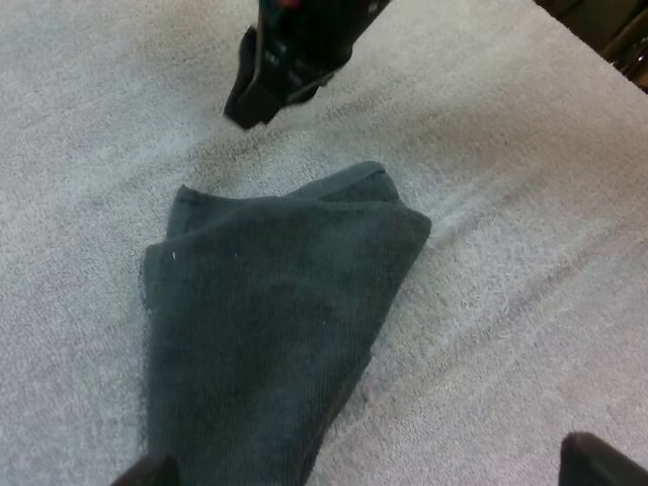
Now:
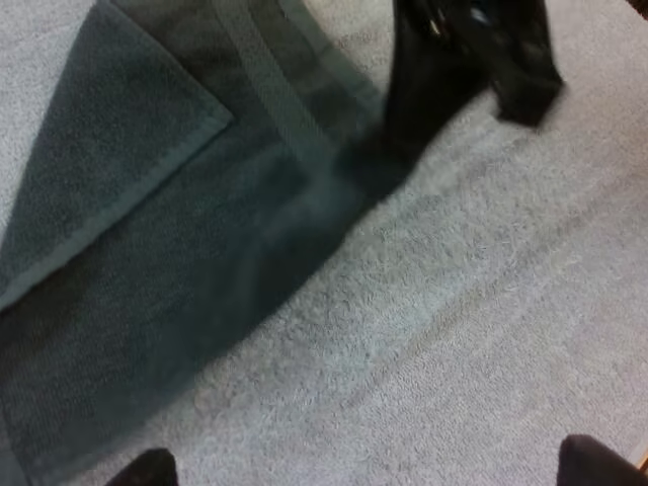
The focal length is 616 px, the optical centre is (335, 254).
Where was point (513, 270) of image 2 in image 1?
[506, 318]
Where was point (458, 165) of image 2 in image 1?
[451, 220]
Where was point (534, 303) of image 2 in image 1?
[527, 349]
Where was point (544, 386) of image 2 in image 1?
[539, 430]
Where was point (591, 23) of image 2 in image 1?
[577, 86]
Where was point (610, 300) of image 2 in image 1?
[602, 346]
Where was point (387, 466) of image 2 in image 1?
out of view
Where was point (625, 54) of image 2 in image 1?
[610, 113]
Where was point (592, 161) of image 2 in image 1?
[581, 214]
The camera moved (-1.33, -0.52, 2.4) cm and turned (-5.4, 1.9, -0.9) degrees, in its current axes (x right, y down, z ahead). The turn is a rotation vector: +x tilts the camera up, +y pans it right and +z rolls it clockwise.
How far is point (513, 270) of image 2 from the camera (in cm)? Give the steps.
In image 1: (506, 318)
Lens distortion: small
With the camera's turn undone = (506, 318) rotated by (5.4, -1.9, 0.9) degrees = (483, 262)
Shift in x = 483 - 513 = -30 px
Pixels from centre = 483 - 335 = 148 px
Depth = (focal length * move right - pixels from centre * move ahead) / shift = (616 * (-1.33) - 148 * 2.4) / (-30) = (-819.28 - 355.2) / (-30) = -1174.48 / (-30) = 39.1 cm
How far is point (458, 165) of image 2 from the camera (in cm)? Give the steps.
In image 1: (451, 220)
Lens distortion: small
With the camera's turn undone = (451, 220) rotated by (5.4, -1.9, 0.9) degrees = (432, 163)
Shift in x = 432 - 458 = -26 px
Pixels from centre = 432 - 335 = 97 px
Depth = (focal length * move right - pixels from centre * move ahead) / shift = (616 * (-1.33) - 97 * 2.4) / (-26) = (-819.28 - 232.8) / (-26) = -1052.08 / (-26) = 40.5 cm
